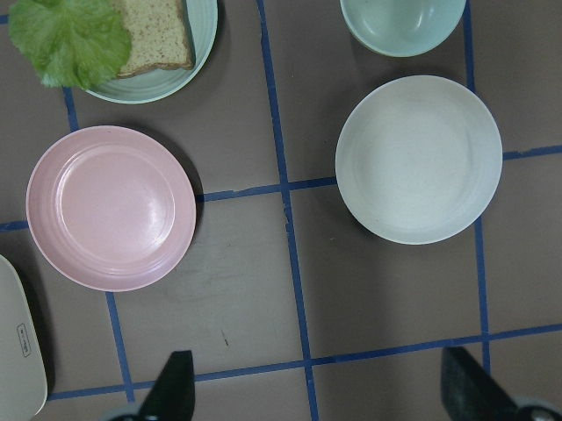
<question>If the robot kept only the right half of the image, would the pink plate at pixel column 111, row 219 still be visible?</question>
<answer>no</answer>
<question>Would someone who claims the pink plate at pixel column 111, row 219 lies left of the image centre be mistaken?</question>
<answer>no</answer>
